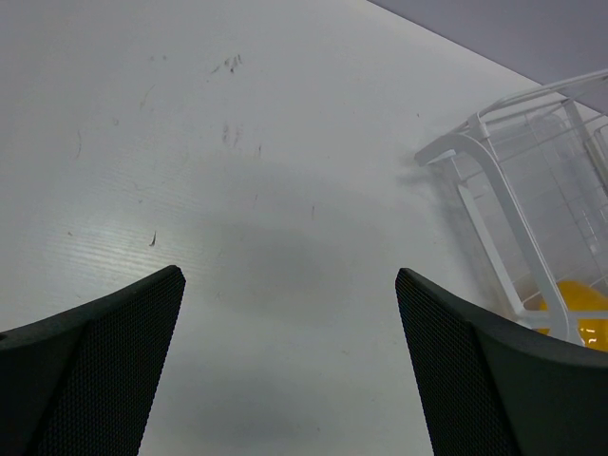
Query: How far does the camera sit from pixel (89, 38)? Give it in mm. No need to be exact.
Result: 366 millimetres.
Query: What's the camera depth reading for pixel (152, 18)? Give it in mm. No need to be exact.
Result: 392 millimetres.
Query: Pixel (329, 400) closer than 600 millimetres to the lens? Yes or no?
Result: Yes.
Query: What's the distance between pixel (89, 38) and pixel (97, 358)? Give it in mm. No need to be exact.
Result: 390 millimetres.
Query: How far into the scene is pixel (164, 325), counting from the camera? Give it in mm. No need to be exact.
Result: 131 millimetres.
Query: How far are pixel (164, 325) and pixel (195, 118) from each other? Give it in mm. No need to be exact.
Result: 302 millimetres.
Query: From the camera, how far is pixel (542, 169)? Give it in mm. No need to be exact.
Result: 538 millimetres.
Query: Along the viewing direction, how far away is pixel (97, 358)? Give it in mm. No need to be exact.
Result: 89 millimetres.
